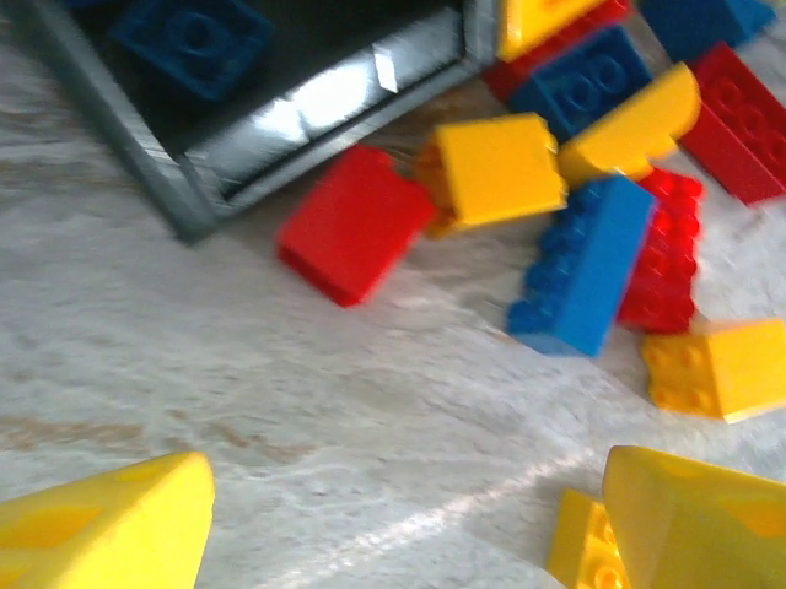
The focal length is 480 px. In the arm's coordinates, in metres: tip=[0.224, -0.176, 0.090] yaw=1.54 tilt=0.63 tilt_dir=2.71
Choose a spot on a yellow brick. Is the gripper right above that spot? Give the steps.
Yellow brick: at (581, 554)
Where the gripper would land: (344, 424)
Gap right in the image: about 0.082 m
Gap up in the image: about -0.046 m
Image right, in the arm's axes = (cos(yaw), sin(yaw)) = (cos(1.54), sin(1.54)) = (0.031, 1.000)
Image up, in the arm's axes = (-sin(yaw), cos(yaw)) = (-1.000, 0.031)
Move = gap right * image right + gap up * image up = 0.082 * (0.031, 1.000) + (-0.046) * (-1.000, 0.031) = (0.049, 0.081) m
Goal = tip + move = (0.224, -0.176) + (0.049, 0.081) = (0.273, -0.095) m
Distance to move = sqrt(0.049^2 + 0.081^2) = 0.095 m
Lined up (within 0.02 m)? 0.095 >= 0.02, so no
